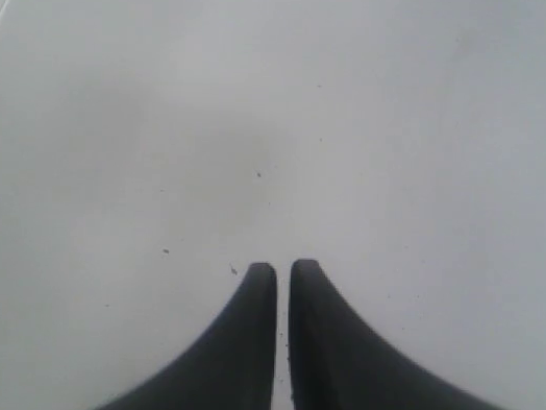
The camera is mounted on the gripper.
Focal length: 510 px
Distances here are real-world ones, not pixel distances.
Pixel (446, 49) and pixel (387, 139) sit about 9cm from each other.
Pixel (443, 127) and pixel (342, 49) sit about 9cm from each other.
Pixel (525, 5) and pixel (312, 125) sit about 19cm from each other.
The camera is separated from pixel (443, 127) by 35cm.
